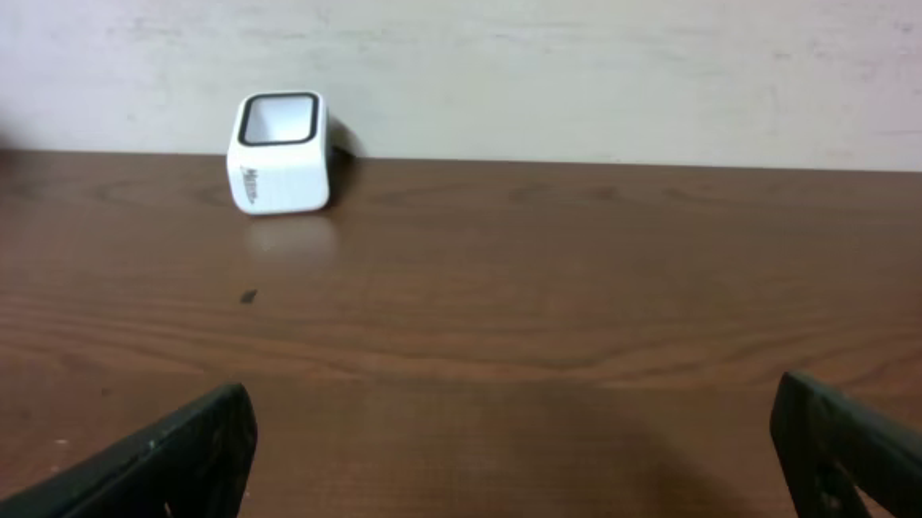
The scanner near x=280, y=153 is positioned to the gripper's left.
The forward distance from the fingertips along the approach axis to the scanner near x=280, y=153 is 0.372 meters.
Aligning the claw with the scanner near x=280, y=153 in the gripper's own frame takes 0.201 meters to the left and 0.051 meters down.
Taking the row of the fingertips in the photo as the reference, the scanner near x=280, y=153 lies above it.
